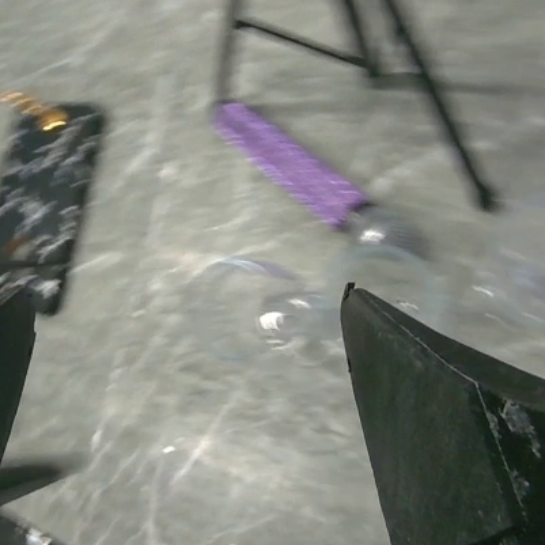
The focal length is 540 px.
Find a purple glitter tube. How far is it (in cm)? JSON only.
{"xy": [291, 166], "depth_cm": 51.7}
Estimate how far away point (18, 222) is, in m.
0.666
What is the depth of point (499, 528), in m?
0.070
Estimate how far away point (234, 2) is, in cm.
41.0
